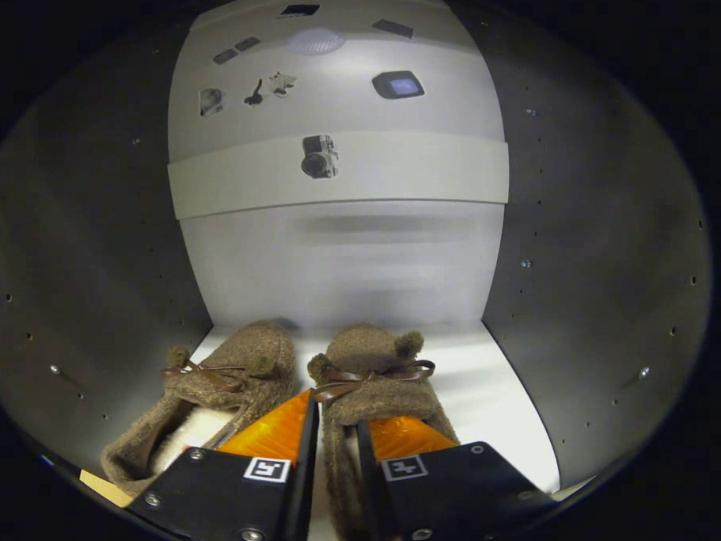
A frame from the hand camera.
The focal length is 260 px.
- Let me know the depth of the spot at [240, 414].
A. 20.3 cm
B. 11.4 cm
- B. 11.4 cm
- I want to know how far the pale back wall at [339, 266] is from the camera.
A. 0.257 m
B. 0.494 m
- A. 0.257 m
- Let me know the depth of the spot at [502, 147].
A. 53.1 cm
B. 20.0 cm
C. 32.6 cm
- B. 20.0 cm
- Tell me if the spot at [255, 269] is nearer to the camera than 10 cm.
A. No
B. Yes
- A. No
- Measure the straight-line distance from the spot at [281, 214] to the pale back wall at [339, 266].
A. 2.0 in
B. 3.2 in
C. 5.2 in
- B. 3.2 in
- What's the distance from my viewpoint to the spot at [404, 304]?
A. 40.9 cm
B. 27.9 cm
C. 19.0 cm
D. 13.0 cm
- B. 27.9 cm
